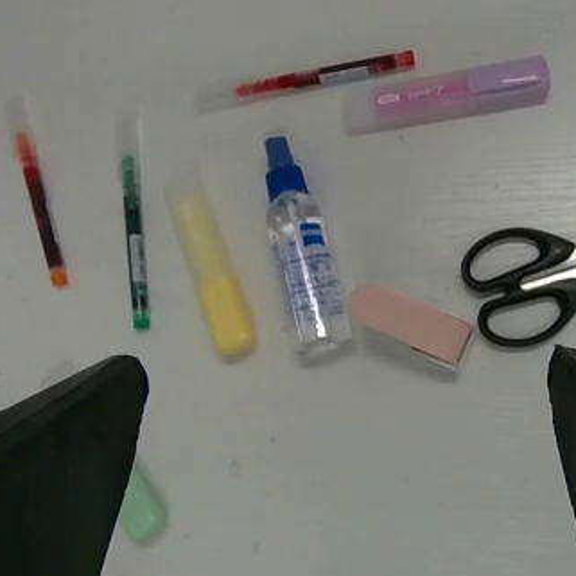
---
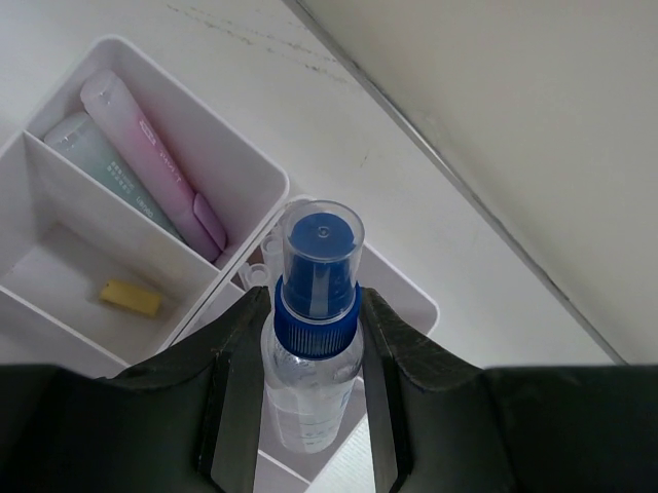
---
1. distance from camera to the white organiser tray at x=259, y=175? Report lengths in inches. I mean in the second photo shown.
7.2 inches
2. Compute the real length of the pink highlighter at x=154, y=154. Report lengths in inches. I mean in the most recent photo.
4.4 inches
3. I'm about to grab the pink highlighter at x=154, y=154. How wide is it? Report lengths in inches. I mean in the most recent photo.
0.7 inches
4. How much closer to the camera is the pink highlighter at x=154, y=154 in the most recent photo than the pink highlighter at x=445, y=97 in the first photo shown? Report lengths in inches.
8.5 inches
